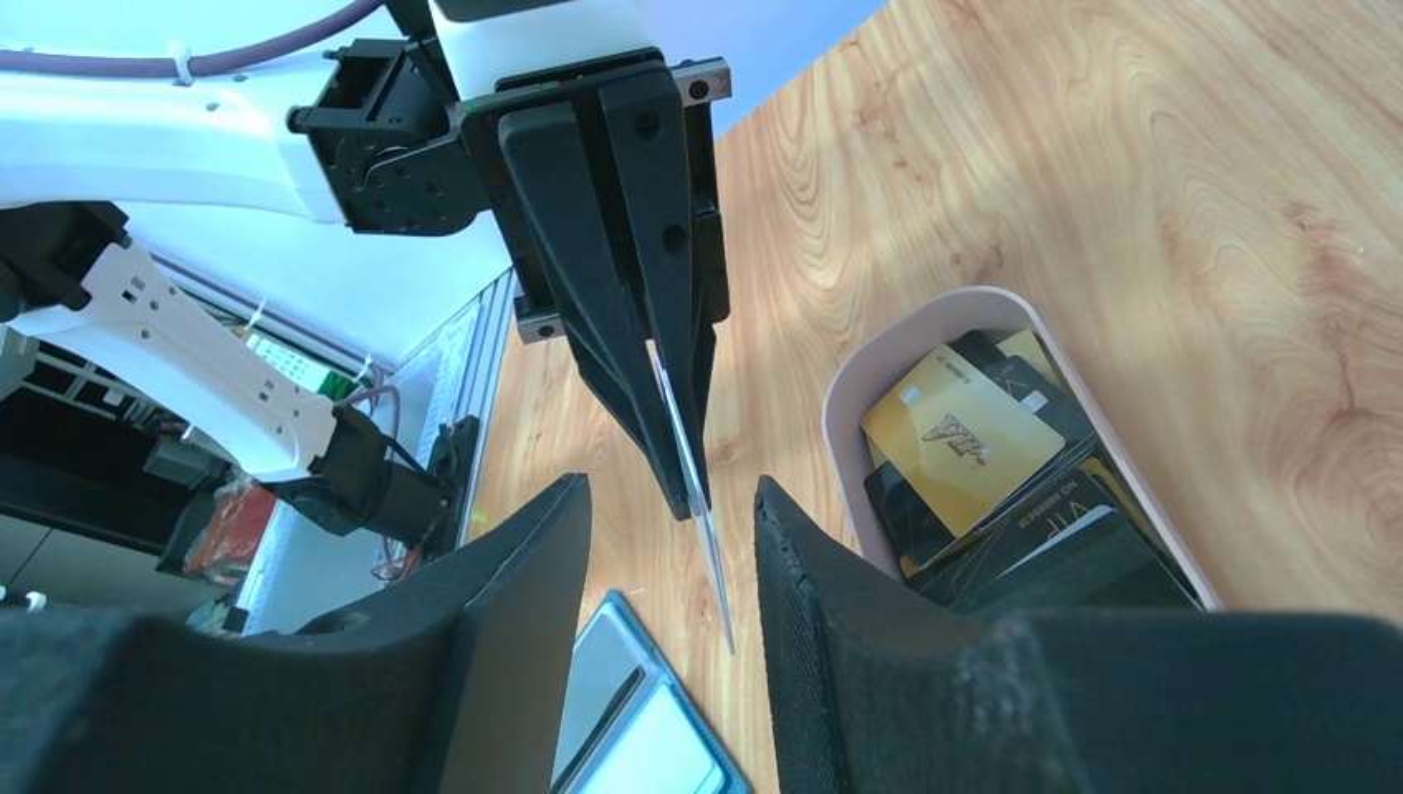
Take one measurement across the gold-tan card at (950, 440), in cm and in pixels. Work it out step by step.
True span ≈ 5.4 cm
Edge pixels: (906, 480), (1005, 392)
Apparent span = √((1005 - 906)² + (480 - 392)²) = 132 px
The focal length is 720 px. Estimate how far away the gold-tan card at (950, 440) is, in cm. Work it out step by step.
Depth = focal length · true span / apparent span = 720 · 5.4 / 132 = 29.5 cm
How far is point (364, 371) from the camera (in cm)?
93.3
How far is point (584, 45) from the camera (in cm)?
19.5
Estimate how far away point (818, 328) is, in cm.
42.1
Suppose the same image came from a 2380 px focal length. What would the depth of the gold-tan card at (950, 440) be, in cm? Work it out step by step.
Depth = focal length · true span / apparent span = 2380 · 5.4 / 132 = 97.4 cm
